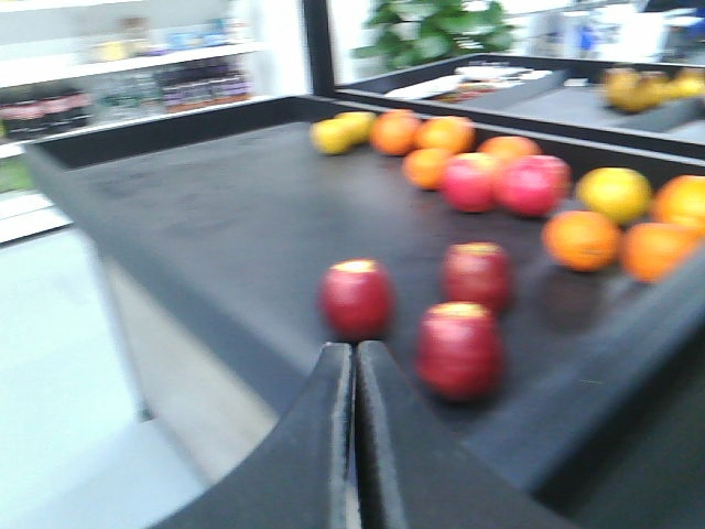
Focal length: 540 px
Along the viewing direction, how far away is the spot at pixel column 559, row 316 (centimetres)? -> Estimated at 60.1 centimetres.
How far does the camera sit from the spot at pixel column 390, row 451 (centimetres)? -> The camera is 7.6 centimetres from the spot at pixel column 390, row 451.
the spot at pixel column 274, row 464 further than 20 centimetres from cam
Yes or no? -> no
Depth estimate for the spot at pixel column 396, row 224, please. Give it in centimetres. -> Depth: 86.1 centimetres.
